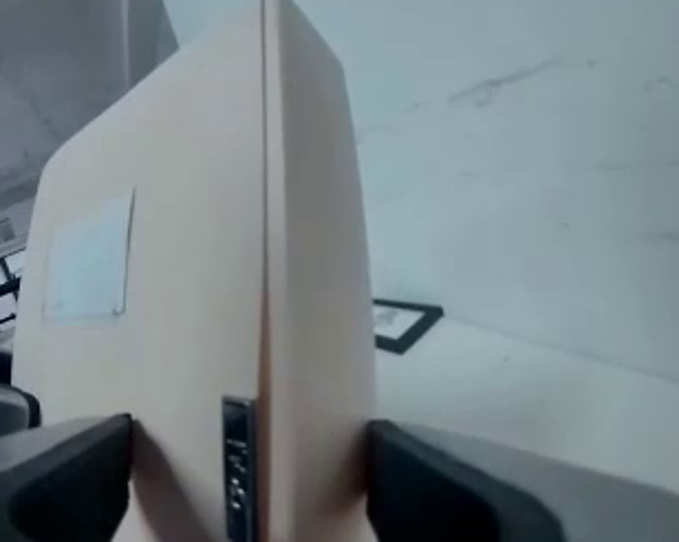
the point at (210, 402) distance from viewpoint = 0.073 m
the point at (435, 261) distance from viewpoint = 0.496 m
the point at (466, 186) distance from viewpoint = 0.405 m
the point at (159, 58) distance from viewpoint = 1.903 m
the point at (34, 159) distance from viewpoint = 4.453 m
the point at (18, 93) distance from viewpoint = 2.832 m
